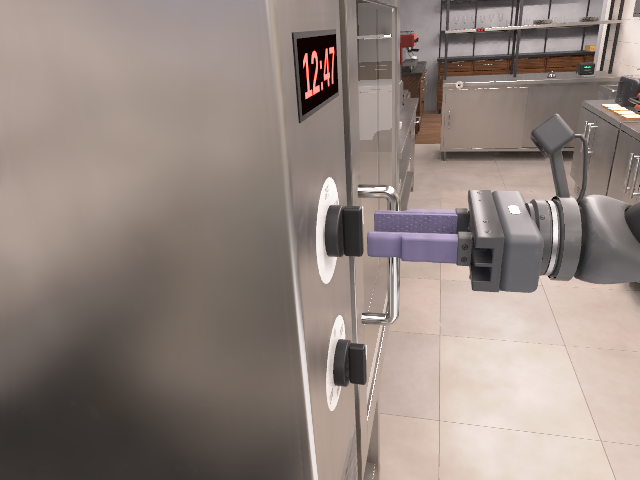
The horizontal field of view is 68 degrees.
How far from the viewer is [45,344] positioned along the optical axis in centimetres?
43.9

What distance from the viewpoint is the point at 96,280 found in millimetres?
391

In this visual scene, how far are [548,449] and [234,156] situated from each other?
6.323 ft

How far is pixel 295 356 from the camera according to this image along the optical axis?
37.6cm

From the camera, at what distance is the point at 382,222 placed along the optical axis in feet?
1.450

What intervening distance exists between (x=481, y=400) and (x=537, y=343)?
541 millimetres

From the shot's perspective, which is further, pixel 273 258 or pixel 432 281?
pixel 432 281

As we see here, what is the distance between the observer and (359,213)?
416 mm

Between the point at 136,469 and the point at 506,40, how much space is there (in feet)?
29.538

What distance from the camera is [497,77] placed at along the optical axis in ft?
17.518

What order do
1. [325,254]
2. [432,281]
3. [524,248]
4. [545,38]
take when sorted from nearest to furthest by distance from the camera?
[524,248] < [325,254] < [432,281] < [545,38]

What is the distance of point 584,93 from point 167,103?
563.8 cm

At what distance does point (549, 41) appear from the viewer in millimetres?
7876

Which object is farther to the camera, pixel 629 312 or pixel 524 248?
pixel 629 312

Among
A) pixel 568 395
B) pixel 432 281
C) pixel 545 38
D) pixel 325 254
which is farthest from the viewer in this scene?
pixel 545 38

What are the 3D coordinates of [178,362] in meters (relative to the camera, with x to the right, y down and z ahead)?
(-0.123, 0.106, 0.409)

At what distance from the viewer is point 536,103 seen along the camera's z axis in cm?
508.7

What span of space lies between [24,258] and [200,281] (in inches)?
6.37

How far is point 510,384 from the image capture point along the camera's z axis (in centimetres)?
211.0

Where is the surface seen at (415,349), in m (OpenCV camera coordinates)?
(0.481, 0.551, 2.377)

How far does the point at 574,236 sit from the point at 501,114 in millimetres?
5316

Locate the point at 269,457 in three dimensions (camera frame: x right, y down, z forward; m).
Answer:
(-0.046, 0.199, 0.432)

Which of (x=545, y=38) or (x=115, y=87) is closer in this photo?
(x=115, y=87)
